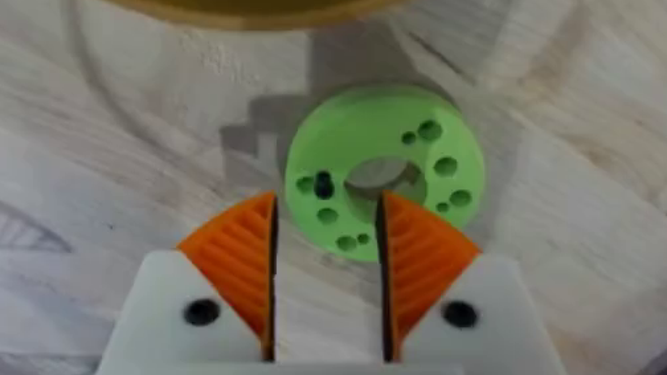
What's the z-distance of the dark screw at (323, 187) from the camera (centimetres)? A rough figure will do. 21 cm
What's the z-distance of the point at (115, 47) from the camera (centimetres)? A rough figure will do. 20 cm
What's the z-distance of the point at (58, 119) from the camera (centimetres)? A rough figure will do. 21 cm
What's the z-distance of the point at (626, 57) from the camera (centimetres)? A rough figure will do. 20 cm
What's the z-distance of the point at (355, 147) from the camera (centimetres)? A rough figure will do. 20 cm
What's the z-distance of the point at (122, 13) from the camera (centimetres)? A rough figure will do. 19 cm
